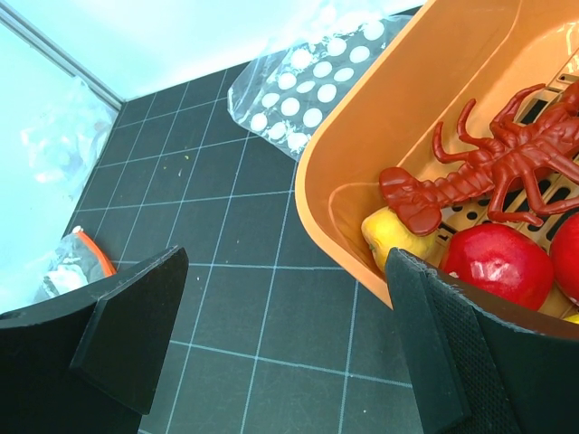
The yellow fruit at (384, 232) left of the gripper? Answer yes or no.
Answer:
No
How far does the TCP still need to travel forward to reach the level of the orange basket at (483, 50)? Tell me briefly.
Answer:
Estimated 261 mm.
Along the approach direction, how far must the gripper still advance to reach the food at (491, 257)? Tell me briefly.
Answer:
Approximately 54 mm.
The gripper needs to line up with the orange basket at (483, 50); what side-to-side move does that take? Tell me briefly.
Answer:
189 mm to the right, more or less.
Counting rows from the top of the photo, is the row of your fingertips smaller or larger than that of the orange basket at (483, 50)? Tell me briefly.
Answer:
The row number is larger for the fingertips.
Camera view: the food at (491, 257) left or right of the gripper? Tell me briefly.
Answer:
The food at (491, 257)? right.
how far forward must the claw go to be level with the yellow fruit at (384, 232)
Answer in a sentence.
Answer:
It's 103 mm.
